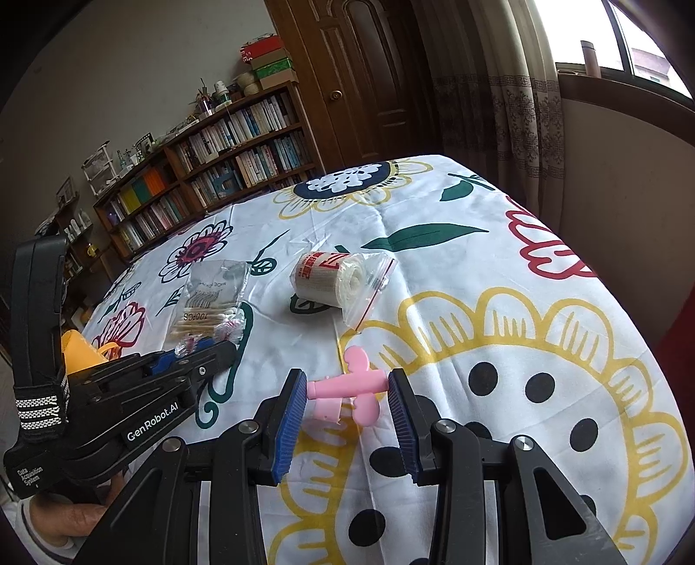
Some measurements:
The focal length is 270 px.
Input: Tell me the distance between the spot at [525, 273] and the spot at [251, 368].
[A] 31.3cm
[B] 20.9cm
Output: B
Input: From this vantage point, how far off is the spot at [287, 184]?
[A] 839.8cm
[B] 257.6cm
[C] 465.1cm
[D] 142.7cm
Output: D
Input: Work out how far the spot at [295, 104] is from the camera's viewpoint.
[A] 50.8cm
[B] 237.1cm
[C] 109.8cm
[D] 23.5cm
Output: C
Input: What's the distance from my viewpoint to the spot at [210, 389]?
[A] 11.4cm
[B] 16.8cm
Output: B
